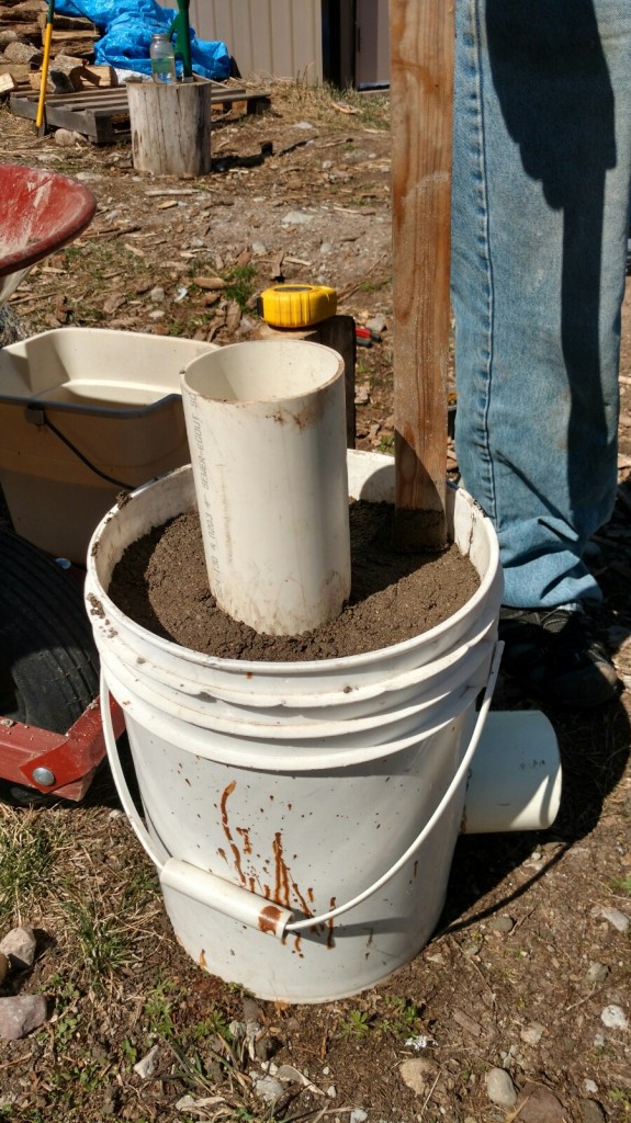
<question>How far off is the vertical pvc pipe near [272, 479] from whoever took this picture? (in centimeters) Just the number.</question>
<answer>88.3</answer>
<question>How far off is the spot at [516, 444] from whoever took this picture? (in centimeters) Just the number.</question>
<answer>129.4</answer>
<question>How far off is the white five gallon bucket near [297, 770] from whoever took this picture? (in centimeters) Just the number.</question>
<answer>86.7</answer>
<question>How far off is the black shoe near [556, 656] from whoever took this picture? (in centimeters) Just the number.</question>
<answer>132.3</answer>
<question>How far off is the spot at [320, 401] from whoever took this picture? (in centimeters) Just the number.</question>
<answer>87.0</answer>
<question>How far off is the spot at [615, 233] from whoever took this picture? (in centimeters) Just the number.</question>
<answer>118.8</answer>
